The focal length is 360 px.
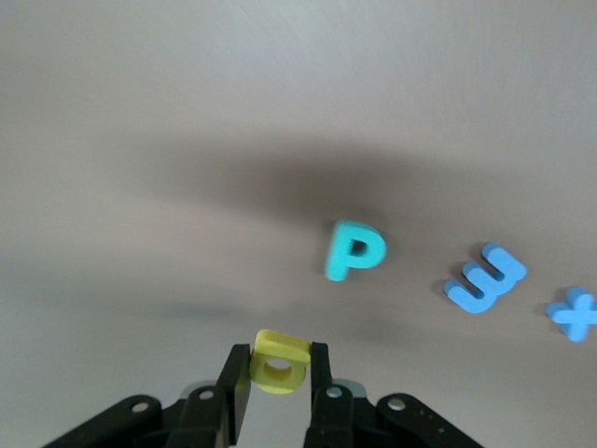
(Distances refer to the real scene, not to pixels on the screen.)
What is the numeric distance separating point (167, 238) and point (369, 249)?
0.105 meters

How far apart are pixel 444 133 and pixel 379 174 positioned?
34mm

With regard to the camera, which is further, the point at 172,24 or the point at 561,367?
the point at 561,367

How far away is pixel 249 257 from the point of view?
0.630 feet

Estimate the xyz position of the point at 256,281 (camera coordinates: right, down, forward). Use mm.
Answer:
(-24, 29, 197)

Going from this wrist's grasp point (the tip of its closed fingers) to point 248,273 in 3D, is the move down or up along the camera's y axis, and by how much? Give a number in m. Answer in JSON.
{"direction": "up", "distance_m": 0.038}

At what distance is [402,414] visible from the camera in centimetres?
10.4

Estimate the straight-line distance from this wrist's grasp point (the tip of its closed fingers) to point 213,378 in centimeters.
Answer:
7.9

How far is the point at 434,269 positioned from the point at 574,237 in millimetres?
71

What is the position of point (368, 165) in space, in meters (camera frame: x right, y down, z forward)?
(0.032, -0.030, 0.173)

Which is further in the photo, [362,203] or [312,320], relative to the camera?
[312,320]

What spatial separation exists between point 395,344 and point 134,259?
15.4cm

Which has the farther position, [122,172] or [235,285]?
[235,285]

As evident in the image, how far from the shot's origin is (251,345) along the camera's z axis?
21.2 centimetres

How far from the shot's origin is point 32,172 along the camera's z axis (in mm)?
179

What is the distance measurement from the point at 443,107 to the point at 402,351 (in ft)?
0.444

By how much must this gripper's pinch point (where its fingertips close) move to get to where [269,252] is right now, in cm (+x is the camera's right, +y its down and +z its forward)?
(-0.7, -4.9, 2.7)

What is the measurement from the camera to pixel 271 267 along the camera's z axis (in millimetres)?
194

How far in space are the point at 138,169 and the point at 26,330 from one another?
5.06 inches

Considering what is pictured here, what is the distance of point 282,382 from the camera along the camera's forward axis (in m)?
0.153

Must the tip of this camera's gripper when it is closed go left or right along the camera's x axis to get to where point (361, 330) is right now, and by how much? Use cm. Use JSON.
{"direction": "right", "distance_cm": 4.5}

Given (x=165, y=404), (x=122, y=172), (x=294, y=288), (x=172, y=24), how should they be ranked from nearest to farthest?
(x=172, y=24), (x=122, y=172), (x=294, y=288), (x=165, y=404)

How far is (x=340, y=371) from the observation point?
0.713 ft

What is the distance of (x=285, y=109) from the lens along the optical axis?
16.5 centimetres

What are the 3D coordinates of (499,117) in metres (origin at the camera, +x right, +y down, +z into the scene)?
(0.090, -0.050, 0.163)

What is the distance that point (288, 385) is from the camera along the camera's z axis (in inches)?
6.06

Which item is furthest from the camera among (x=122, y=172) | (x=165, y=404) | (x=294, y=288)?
(x=165, y=404)
